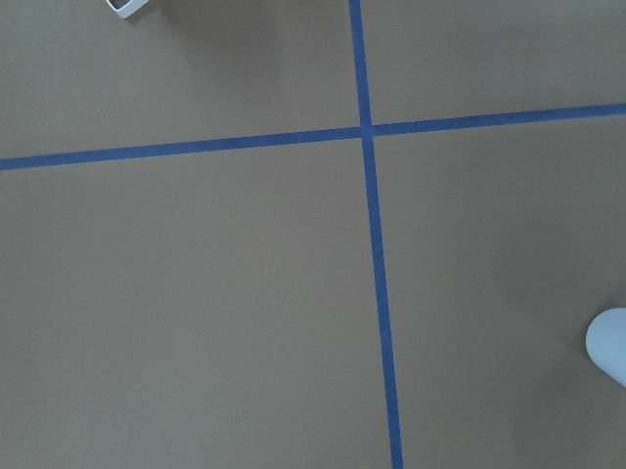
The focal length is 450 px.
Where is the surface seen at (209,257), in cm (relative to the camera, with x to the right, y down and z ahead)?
(-9.2, 1.8, 40.5)

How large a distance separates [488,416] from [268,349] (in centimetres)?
20.5

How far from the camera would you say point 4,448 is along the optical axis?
409mm

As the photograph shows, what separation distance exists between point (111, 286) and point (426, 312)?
0.926 ft

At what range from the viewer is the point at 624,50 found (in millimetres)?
398

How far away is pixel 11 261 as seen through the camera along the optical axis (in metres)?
0.407

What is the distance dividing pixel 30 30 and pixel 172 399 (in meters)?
0.354

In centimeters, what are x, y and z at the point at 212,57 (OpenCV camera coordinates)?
(-8.9, -15.9, 40.3)

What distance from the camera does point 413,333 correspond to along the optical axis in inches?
15.89

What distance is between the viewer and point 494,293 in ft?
1.320

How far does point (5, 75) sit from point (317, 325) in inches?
14.11

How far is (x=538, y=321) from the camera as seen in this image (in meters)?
0.402

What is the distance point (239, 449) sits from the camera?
406 millimetres

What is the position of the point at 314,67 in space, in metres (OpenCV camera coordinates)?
(0.001, -0.150, 0.402)

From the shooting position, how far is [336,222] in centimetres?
40.3

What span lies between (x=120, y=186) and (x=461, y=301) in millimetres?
319

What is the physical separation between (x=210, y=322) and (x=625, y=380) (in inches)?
13.29

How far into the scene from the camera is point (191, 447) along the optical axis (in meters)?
0.407
